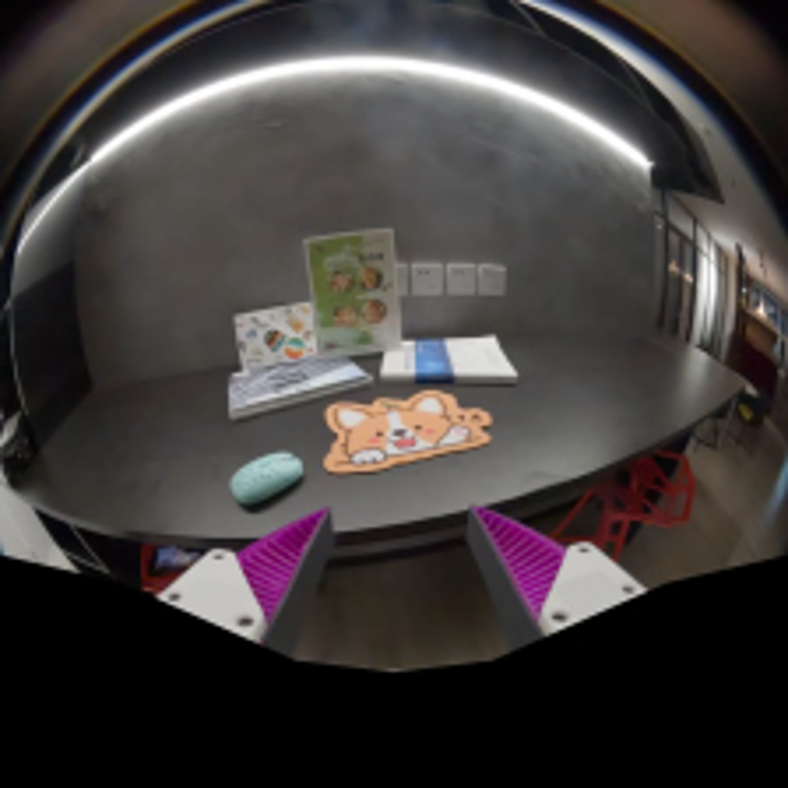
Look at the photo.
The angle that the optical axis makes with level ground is 27 deg.
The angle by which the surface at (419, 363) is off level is 2 deg.
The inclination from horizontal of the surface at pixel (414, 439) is 0 deg.
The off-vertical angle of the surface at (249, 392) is 89 deg.
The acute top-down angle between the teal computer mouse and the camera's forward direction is 47 deg.
